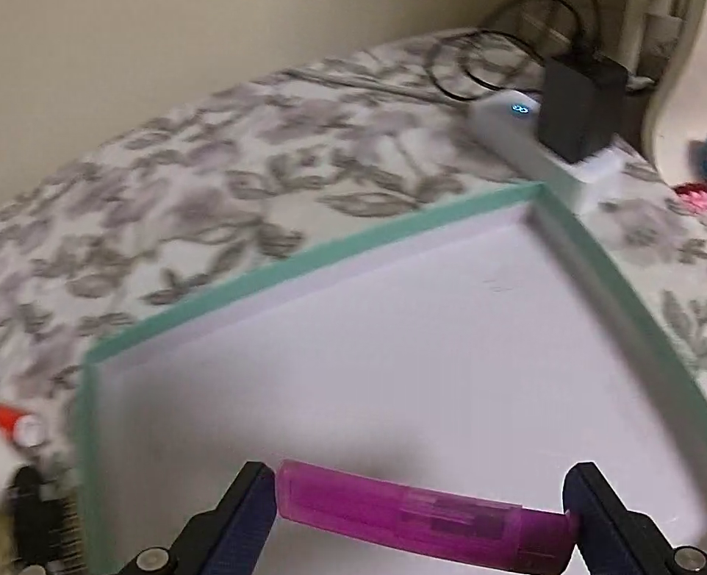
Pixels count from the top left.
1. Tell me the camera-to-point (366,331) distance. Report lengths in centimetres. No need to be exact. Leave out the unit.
24
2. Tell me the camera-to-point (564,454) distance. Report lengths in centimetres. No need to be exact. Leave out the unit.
18
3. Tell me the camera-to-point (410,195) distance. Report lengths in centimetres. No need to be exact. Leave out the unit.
30
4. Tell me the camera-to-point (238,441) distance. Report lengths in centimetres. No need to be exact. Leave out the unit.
21
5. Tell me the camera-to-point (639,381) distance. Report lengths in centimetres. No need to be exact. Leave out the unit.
19
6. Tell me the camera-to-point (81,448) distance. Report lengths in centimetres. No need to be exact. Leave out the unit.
20
